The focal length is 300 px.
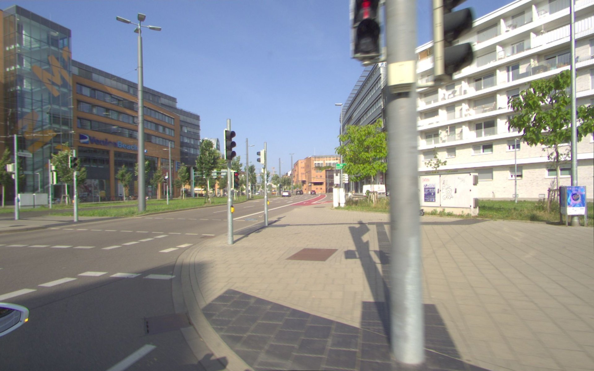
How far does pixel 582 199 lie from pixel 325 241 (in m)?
8.44

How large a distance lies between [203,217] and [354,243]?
11.3 metres

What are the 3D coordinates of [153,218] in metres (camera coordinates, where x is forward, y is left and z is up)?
(16.42, 7.79, -1.42)

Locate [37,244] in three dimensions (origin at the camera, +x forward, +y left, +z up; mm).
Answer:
(8678, 7422, -1455)

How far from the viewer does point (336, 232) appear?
395 inches

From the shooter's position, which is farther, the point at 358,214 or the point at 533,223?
the point at 358,214

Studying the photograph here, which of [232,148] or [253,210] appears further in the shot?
[253,210]

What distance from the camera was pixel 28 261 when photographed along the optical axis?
6610 mm

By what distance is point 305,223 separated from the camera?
1294 centimetres

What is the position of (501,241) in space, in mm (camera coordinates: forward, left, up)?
(7745, -5214, -1233)

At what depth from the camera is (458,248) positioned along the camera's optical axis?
7.01m

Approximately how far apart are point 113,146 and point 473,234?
7234cm

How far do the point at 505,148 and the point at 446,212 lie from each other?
92.3ft

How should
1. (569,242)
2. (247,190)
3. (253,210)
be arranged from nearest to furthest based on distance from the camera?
(569,242) < (253,210) < (247,190)

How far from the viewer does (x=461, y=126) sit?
39.7 metres

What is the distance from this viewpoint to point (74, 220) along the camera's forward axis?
14.9m

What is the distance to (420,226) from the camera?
8.52 feet

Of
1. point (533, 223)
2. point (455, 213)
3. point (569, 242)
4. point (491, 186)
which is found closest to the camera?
point (569, 242)

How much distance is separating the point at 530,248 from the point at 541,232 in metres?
2.69

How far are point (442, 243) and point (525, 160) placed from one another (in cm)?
3396

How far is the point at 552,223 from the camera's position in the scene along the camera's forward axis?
10487mm

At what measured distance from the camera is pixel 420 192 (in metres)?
2.58
